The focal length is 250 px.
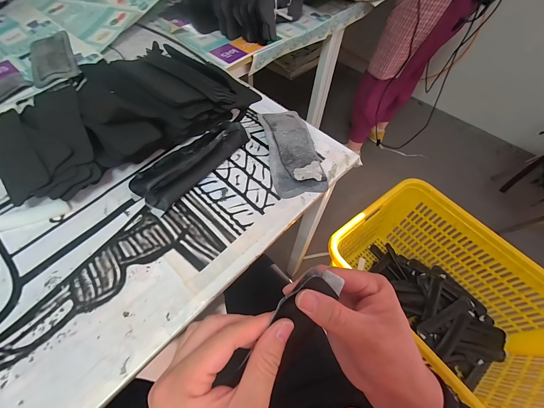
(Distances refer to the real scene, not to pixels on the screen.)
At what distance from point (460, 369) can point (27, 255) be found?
4.564 ft

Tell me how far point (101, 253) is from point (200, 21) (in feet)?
2.702

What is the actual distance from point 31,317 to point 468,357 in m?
1.350

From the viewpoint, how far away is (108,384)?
285 mm

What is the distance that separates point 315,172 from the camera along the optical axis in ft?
1.488

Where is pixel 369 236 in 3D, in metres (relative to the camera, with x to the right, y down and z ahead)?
(0.493, 0.166, 1.250)

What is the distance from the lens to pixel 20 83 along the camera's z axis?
585 millimetres

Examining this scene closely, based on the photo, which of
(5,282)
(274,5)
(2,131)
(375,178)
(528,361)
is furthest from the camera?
(375,178)

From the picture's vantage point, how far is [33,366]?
0.294 meters

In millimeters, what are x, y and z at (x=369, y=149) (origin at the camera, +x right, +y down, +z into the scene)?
(617, -342, 1571)

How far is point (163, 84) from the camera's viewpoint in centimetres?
47.8

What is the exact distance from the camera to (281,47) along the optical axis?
0.802m

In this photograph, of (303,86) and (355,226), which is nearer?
(355,226)

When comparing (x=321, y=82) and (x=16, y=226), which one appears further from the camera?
(x=321, y=82)

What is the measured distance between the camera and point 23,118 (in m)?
0.444

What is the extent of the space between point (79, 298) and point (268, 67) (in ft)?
7.407

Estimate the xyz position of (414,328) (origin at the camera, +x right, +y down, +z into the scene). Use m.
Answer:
(0.587, 0.513, 1.020)

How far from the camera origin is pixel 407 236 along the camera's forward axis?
1.151m

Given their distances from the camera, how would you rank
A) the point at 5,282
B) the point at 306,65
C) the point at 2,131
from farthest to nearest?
1. the point at 306,65
2. the point at 2,131
3. the point at 5,282

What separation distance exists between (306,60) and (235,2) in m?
1.710

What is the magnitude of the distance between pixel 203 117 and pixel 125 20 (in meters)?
0.545

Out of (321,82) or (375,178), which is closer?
(321,82)

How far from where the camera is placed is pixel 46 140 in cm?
41.7
